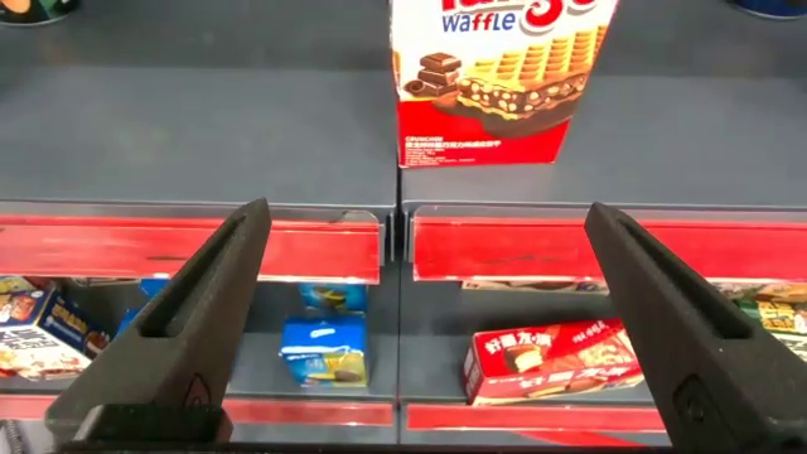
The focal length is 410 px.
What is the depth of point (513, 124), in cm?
22.6
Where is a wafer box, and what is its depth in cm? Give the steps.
Pixel: (498, 76)
Edges: (395, 83), (586, 83)
Size in the image = 586 - 395 = 191 px
True size: about 9.7 cm
Depth = focal length * true size / size in the image = 410 * 9.7 / 191 = 20.8 cm
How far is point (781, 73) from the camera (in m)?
0.307
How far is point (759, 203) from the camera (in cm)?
23.0
